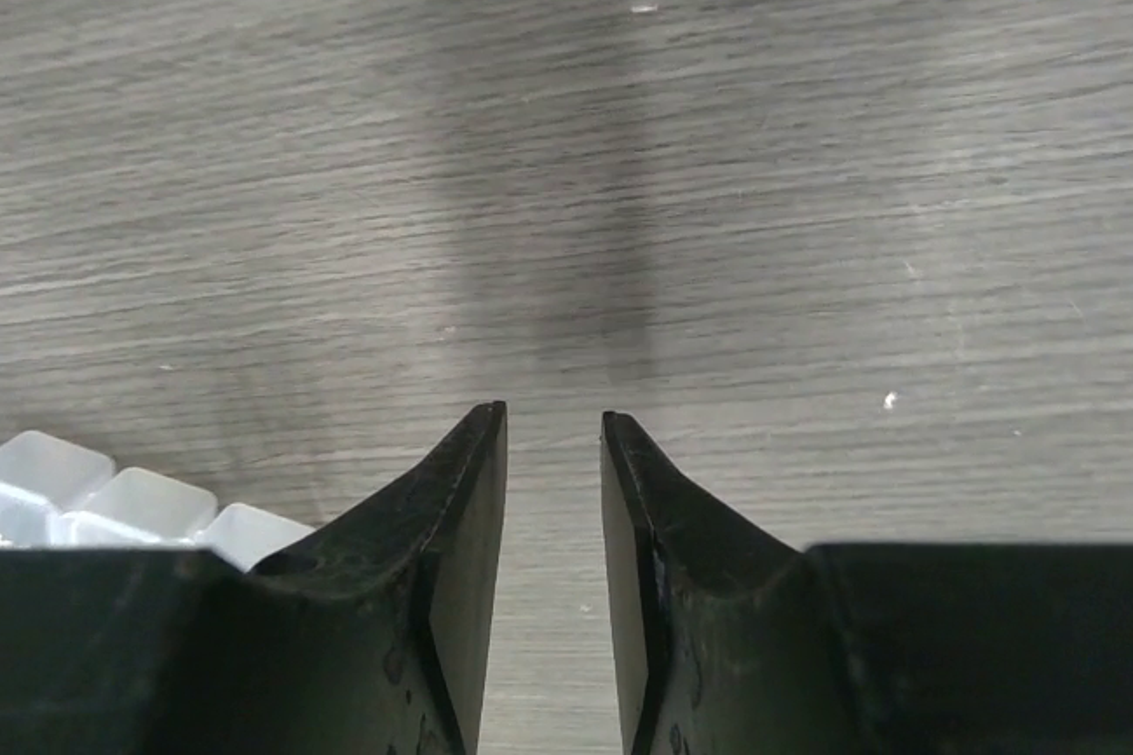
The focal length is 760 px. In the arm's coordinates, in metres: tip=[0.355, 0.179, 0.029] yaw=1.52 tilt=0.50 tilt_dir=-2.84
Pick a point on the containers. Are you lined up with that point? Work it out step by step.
Containers: at (107, 503)
Where the gripper would land: (562, 384)
Offset right in the picture ≈ -0.112 m
Offset up in the picture ≈ -0.038 m
Picture right, in the arm's axes = (cos(yaw), sin(yaw)) = (cos(1.52), sin(1.52)) = (0.051, 0.999)
Picture up, in the arm's axes = (-sin(yaw), cos(yaw)) = (-0.999, 0.051)
Move = offset right * picture right + offset up * picture up = -0.112 * (0.051, 0.999) + (-0.038) * (-0.999, 0.051) = (0.032, -0.114) m
New position = tip + move = (0.355, 0.179) + (0.032, -0.114) = (0.387, 0.065) m
Length of the move = sqrt(0.032^2 + (-0.114)^2) = 0.118 m
Lined up (within 0.02 m)? 0.118 >= 0.02, so no
